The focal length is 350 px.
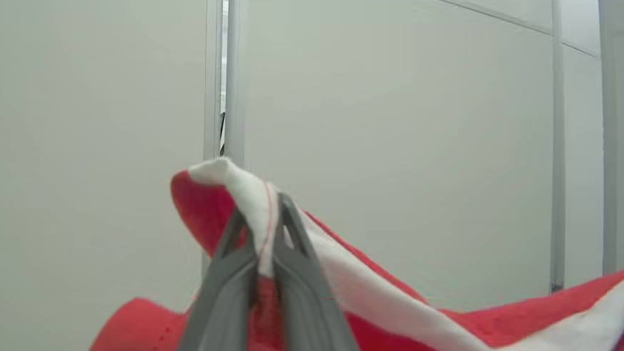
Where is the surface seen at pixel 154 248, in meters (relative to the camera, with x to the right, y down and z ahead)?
(-0.247, 0.115, 0.525)

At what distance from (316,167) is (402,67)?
289 millimetres

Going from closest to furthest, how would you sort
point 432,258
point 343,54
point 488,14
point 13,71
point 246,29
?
point 13,71 < point 246,29 < point 343,54 < point 432,258 < point 488,14

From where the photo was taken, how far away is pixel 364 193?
0.702 meters

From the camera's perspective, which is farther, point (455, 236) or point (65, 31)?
point (455, 236)

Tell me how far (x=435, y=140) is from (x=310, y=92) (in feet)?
1.016

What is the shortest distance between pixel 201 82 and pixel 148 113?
9.8cm

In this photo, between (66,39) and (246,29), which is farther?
(246,29)

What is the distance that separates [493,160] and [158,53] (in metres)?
0.761

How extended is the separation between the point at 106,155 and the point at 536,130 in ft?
3.222

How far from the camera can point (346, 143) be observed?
0.683 metres

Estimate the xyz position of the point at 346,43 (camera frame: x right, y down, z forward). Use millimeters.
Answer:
(66, -255, 685)

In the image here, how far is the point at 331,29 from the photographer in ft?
2.197

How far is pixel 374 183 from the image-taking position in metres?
0.713

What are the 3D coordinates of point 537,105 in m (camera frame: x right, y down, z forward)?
(0.567, -0.177, 0.937)

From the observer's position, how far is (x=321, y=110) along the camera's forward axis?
0.659 metres

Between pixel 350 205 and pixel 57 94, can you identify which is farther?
pixel 350 205

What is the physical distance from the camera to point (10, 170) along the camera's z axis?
43.2 centimetres

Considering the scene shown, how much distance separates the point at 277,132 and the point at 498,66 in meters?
0.591

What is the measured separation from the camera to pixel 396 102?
739 mm

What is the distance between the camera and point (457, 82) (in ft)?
2.678

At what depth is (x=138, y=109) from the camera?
1.681ft

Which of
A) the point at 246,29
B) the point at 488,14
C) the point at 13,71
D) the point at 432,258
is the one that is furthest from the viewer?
the point at 488,14
